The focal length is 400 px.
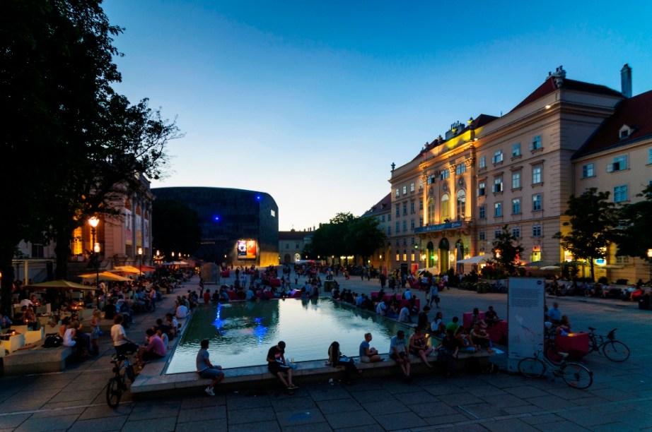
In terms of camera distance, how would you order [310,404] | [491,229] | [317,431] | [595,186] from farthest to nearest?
1. [491,229]
2. [595,186]
3. [310,404]
4. [317,431]

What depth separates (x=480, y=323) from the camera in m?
13.0

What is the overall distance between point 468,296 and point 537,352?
794 inches

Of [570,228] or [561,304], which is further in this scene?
[570,228]

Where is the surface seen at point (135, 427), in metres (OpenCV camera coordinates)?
(-3.52, 3.91, 7.39)

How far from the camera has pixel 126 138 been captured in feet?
73.4

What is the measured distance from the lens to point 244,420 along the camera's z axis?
25.3 ft

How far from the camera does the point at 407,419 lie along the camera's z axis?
774 cm

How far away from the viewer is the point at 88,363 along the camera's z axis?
11.8m

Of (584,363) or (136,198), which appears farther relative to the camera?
(136,198)

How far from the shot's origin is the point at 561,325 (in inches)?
512

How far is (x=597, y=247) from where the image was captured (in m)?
29.3

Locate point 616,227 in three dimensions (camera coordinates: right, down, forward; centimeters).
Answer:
(2254, 91, 3111)

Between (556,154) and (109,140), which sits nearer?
(109,140)

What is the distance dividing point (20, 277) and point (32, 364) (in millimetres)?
22066

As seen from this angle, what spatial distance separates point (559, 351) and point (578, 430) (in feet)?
14.9

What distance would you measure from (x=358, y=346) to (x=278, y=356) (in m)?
5.44

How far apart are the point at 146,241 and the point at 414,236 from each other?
3896 centimetres

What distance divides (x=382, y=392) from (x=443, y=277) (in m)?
29.2

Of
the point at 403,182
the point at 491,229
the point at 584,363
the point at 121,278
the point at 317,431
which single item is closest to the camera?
the point at 317,431

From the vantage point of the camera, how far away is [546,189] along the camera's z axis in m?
37.8

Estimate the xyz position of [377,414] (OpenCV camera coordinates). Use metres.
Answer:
(1.03, 3.98, 8.03)

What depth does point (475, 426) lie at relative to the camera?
7.38 meters
